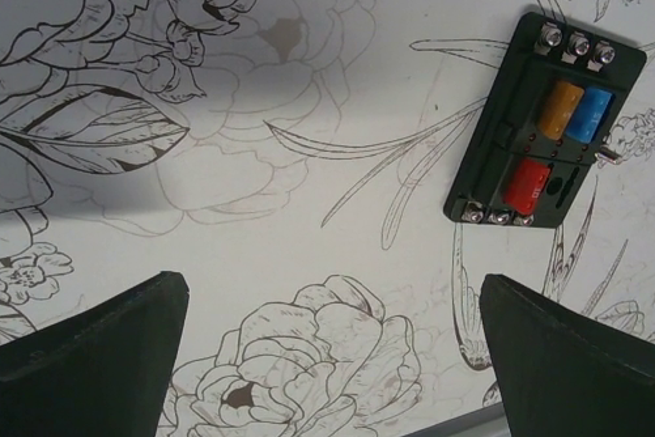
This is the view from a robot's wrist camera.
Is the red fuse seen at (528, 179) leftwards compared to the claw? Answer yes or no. No
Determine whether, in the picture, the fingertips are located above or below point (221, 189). Below
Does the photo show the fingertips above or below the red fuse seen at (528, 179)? Below
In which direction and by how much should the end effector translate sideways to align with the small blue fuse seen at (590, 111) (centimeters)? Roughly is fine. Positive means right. +10
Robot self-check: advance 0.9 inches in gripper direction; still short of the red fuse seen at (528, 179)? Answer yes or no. Yes
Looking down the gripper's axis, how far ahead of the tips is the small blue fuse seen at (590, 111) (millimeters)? 65
